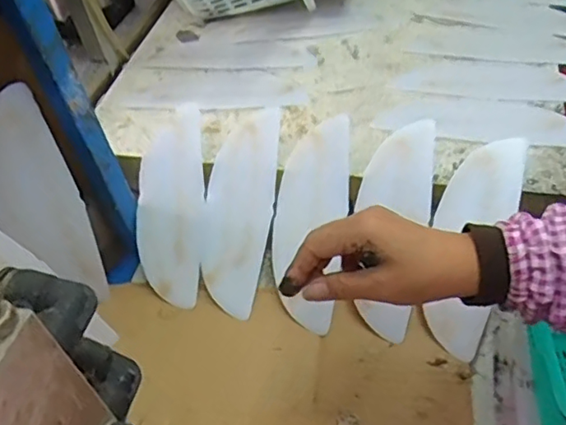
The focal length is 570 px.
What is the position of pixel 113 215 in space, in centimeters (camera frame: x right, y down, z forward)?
(-17.1, 0.3, 58.5)

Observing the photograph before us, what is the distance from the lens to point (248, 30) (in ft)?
2.623

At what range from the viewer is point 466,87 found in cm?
65.6

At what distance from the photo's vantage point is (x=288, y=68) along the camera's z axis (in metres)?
0.728

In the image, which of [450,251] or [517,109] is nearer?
[450,251]

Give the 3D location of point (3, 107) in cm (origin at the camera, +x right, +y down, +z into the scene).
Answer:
(-23.6, -8.9, 49.3)

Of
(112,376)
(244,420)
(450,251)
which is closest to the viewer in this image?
(112,376)

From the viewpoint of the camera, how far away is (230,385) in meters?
0.514

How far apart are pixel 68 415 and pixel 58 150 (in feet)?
1.421

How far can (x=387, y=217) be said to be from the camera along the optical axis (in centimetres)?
39.5

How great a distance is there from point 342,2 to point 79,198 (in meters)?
0.504

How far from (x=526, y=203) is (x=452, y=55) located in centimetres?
25.1

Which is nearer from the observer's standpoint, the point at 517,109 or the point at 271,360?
the point at 271,360

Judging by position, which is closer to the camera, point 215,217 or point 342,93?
point 215,217

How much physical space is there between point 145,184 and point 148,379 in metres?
0.208

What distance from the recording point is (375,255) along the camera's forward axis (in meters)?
0.386

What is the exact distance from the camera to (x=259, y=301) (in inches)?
22.03

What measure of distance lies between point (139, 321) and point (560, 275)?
0.388 m

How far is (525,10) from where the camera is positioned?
76.6cm

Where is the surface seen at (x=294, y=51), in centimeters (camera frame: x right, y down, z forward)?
(1.5, -21.6, 76.6)

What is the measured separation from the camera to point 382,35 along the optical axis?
76.5cm

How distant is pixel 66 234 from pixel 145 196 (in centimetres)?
9.7

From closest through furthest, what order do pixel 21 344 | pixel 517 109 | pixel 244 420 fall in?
1. pixel 21 344
2. pixel 244 420
3. pixel 517 109
